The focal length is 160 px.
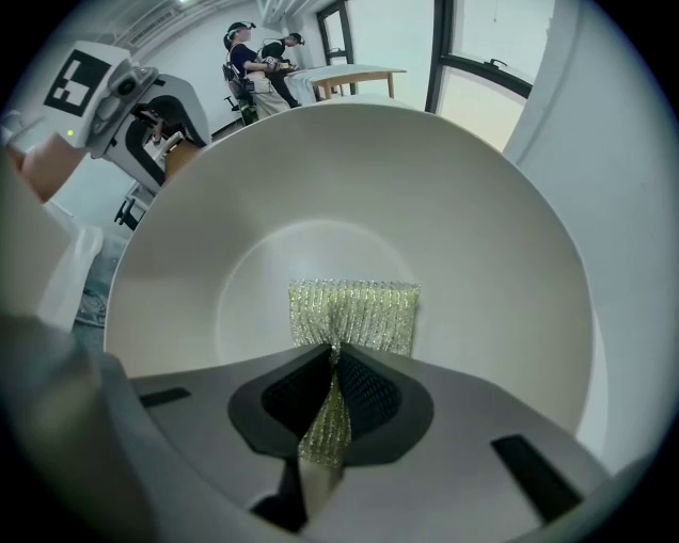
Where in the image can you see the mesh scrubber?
(357,314)

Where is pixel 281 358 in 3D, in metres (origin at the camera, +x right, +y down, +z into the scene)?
(-0.032, 0.048, 0.079)

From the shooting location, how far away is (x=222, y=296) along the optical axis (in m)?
0.148

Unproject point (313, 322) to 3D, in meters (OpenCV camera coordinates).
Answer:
(-0.020, 0.040, 0.121)

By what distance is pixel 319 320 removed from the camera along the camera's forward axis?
0.120 meters

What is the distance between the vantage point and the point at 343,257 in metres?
0.150

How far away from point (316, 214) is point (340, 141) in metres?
0.075

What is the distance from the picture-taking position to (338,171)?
140 mm

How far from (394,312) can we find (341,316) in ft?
0.134

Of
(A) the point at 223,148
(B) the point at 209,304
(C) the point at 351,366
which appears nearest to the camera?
(C) the point at 351,366

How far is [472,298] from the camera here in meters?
0.105

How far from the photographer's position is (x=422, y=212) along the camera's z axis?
5.16 inches

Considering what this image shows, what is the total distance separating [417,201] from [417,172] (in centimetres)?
2.6

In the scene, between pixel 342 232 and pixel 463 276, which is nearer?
pixel 463 276

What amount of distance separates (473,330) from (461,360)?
24 mm

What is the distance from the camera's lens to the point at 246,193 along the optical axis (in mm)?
145

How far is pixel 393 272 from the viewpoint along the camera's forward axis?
13.8 centimetres

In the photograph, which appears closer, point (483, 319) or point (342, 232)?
point (483, 319)
